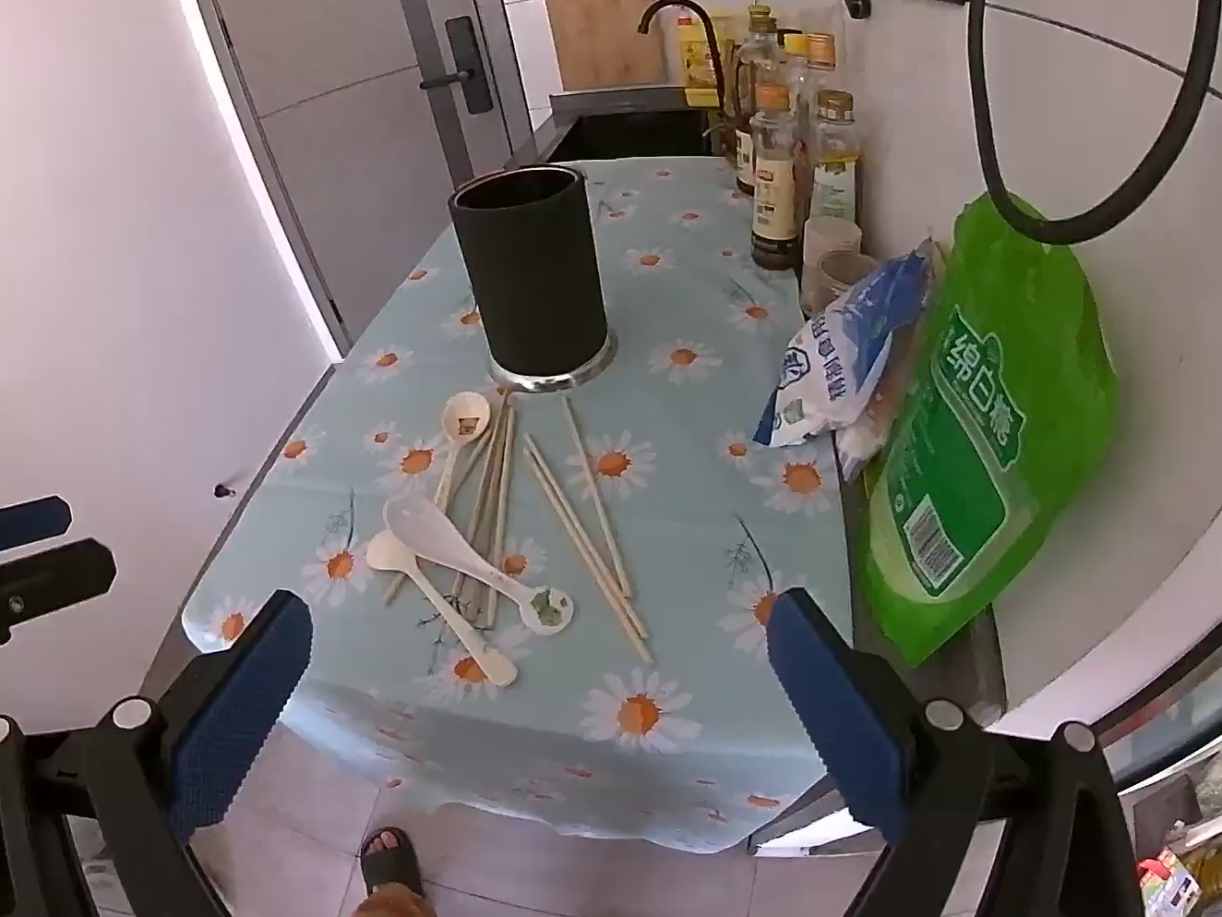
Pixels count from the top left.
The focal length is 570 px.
For the green bag at (1005, 421) to end up at the black cylindrical utensil holder at (523, 225), does it shift right or left?
Left
Seen from the camera, does the green bag at (1005, 421) have to move closer or farther to get over to the black faucet?
Farther
Considering only the image's vertical axis, to reach the blue-white packet, which way does the black faucet need to move?
Down
In comparison with the black cylindrical utensil holder at (523, 225), is the blue-white packet positioned left or right in the photo?
Right
